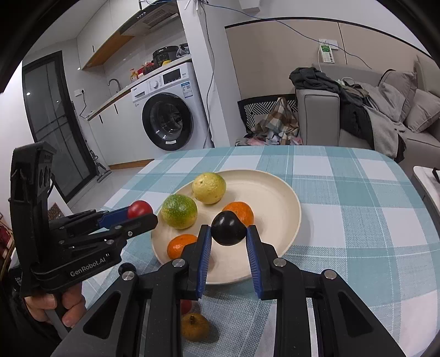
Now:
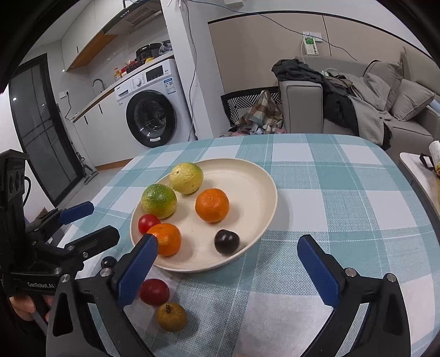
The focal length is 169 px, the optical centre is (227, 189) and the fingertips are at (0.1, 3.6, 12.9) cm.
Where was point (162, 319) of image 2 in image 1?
[186, 329]
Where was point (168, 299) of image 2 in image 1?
[190, 310]
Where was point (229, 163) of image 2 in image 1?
[251, 175]
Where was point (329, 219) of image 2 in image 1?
[347, 235]
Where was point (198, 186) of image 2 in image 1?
[221, 197]
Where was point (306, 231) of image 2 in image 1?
[326, 247]
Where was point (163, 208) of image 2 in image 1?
[183, 220]
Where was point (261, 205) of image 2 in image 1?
[284, 219]
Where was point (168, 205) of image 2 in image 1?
[188, 217]
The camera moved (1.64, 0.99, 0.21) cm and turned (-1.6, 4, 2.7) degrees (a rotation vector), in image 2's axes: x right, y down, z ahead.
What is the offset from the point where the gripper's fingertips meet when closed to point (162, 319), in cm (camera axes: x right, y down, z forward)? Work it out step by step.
Match in image 1: (186, 329)
Lens distortion: too large to triangulate
Depth by eye ≈ 10.0 cm
Right of the camera ≈ -5.3 cm
Down from the camera ≈ 10.5 cm
Offset = (right, down, depth) - fingertips = (-5.3, 10.5, 10.0) - (0.1, 3.6, 12.9) = (-5.4, 6.9, -2.9) cm
Between the fingers? no
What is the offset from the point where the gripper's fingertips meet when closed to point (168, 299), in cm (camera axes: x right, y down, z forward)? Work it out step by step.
Match in image 1: (190, 310)
Lens distortion: too large to triangulate
Depth by eye ≈ 13.6 cm
Right of the camera ≈ -5.9 cm
Down from the camera ≈ 11.0 cm
Offset = (right, down, depth) - fingertips = (-5.9, 11.0, 13.6) - (0.1, 3.6, 12.9) = (-6.0, 7.4, 0.7) cm
Between the fingers? no
